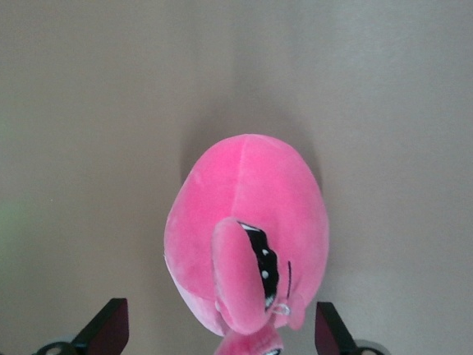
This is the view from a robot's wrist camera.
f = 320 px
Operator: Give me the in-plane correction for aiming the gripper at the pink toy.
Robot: Move the gripper 0.011 m to the right and 0.039 m up.
